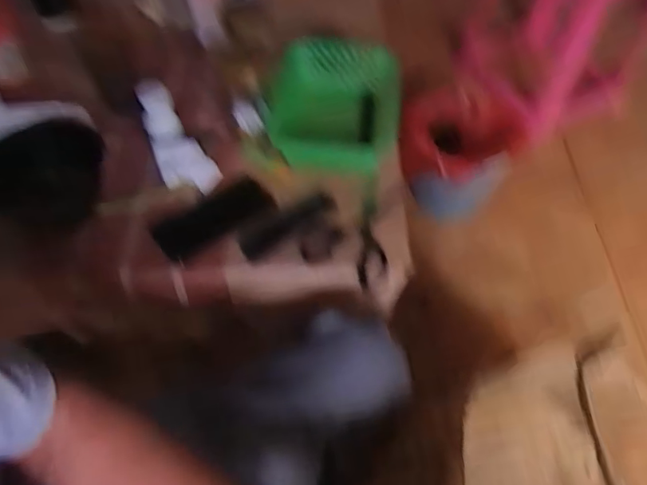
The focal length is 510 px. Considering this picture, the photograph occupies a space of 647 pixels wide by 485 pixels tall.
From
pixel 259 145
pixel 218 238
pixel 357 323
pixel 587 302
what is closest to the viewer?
pixel 357 323

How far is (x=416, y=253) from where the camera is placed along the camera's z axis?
1.30 metres

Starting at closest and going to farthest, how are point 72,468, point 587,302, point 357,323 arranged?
point 72,468 < point 357,323 < point 587,302

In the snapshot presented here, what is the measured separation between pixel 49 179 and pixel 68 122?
0.279 feet

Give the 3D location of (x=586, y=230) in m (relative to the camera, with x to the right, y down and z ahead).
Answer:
(0.599, -0.026, 1.167)

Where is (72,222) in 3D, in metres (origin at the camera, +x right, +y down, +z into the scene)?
(-0.353, -0.029, 0.723)

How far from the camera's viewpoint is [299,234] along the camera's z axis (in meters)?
0.68

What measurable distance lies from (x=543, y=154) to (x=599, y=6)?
36.3cm

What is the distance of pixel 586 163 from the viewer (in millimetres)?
1215

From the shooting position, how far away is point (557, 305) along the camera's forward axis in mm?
1170

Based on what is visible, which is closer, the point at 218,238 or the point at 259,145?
the point at 218,238

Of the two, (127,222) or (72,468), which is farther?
(127,222)

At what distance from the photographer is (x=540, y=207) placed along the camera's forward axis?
3.929 ft

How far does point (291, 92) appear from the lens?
0.81m

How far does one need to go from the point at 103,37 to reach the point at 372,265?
0.72 metres

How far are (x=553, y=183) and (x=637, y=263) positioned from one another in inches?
9.97

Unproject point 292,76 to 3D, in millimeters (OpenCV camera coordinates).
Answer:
(-50, -267, 828)

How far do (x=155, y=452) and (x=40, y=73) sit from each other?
29.70 inches

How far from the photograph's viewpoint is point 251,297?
678 millimetres

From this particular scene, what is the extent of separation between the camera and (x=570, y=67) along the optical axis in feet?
4.01

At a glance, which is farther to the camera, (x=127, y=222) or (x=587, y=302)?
(x=587, y=302)

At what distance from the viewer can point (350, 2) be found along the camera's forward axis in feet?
3.25

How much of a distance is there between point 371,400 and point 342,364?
0.164 feet
